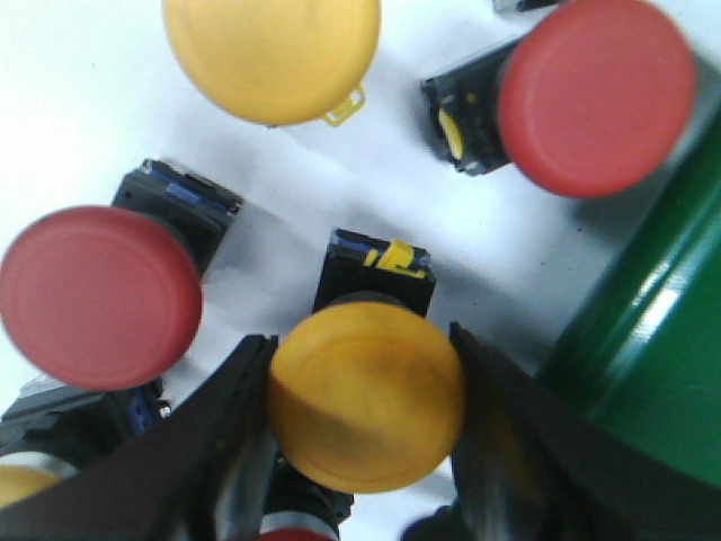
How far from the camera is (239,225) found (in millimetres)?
182

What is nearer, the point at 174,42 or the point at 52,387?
the point at 174,42

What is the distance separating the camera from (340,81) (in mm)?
103

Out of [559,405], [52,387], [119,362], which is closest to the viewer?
[559,405]

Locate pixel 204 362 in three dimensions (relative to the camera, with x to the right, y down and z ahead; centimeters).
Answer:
(-5.5, 4.1, 19.3)

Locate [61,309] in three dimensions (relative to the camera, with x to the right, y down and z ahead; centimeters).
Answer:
(-5.8, 1.2, 10.7)

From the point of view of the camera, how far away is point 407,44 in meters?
0.173

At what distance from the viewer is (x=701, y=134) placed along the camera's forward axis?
130mm

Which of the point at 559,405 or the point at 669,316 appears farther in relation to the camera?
the point at 669,316

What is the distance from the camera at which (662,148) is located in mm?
111

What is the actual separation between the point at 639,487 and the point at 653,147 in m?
0.070

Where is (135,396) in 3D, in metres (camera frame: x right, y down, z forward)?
(-0.069, 0.046, 0.169)

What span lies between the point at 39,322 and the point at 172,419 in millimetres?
43

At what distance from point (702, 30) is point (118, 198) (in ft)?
0.612

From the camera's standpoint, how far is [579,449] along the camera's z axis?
0.075m

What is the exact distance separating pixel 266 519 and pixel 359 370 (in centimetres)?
5.8

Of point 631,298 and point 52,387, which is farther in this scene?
point 52,387

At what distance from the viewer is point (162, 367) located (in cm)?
11.4

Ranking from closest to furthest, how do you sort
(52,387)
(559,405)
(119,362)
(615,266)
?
(559,405)
(119,362)
(615,266)
(52,387)

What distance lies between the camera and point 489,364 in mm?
105

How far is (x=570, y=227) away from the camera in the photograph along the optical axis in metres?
0.193

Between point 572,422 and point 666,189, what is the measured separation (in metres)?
0.074

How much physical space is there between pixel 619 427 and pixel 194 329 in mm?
101
